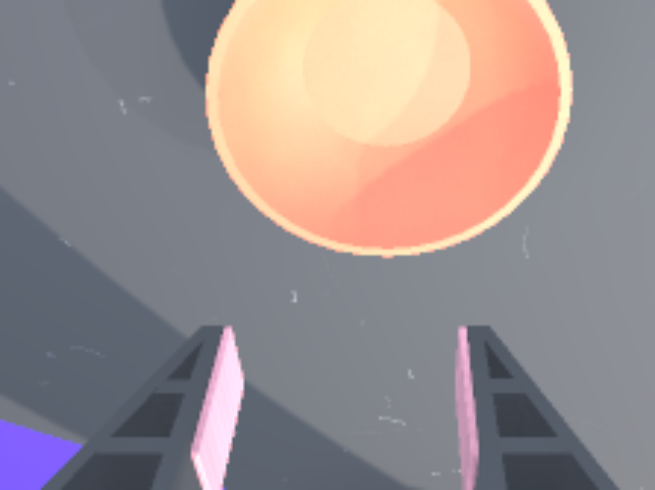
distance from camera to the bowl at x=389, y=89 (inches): 8.3
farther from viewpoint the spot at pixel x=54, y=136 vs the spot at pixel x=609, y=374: spot at pixel x=609, y=374
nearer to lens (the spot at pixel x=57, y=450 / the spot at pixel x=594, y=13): spot at pixel x=594, y=13
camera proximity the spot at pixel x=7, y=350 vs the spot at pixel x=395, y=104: spot at pixel x=395, y=104
